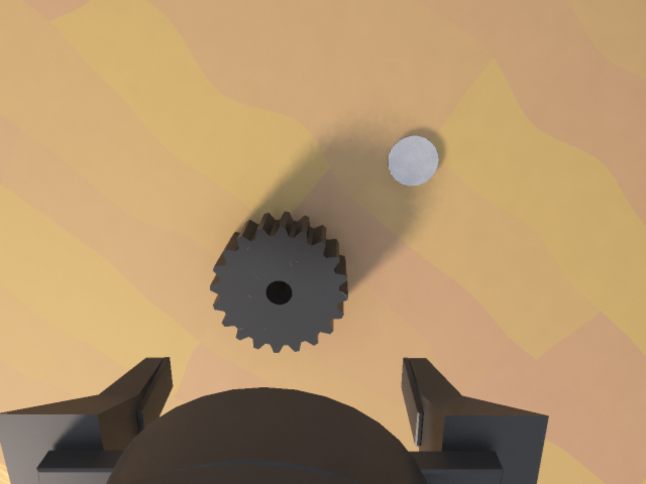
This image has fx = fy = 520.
Please give distance of the point at column 403, row 279 from the point at column 308, row 30. Use mm.

Roughly 111 millimetres.

Please give distance of the gear at column 277, row 301 from the coin at column 413, row 160. Use mm.

Roughly 80 millimetres.

Please give distance of the point at column 104, row 143 from the point at column 296, row 141. Use mm.

Roughly 79 millimetres.

Please give distance of the point at column 325, row 209 from the point at column 334, row 388. Use mm.

Roughly 90 millimetres.

What is the depth value of the coin at column 413, row 160 in mm?

212 millimetres, roughly.

Assess if the gear at column 277, row 301 is at a larger distance from the camera than the point at column 334, row 388.

No.

How far off is the point at column 403, row 279 from whoever took this picture in mm?

Depth: 232 millimetres.

Camera-to-point at column 492, row 4 range in mm?

Looks like 194 millimetres.

